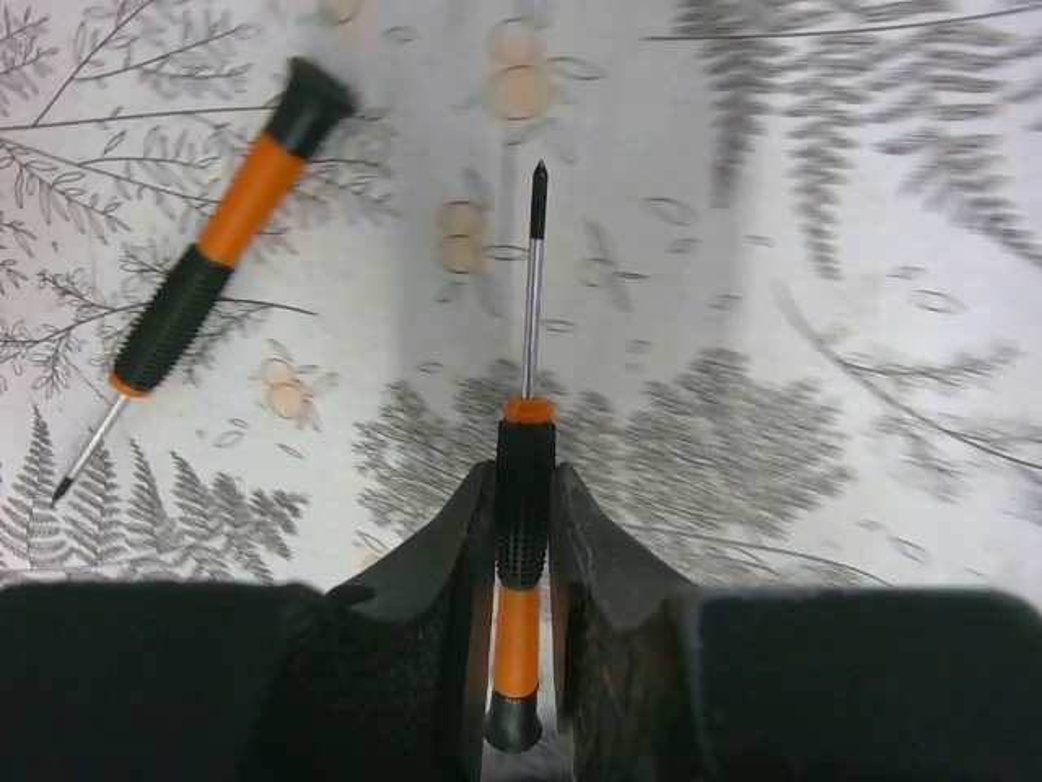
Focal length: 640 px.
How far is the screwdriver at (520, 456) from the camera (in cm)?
14.6
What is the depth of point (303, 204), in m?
0.151
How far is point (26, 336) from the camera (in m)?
0.174
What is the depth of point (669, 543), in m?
0.161
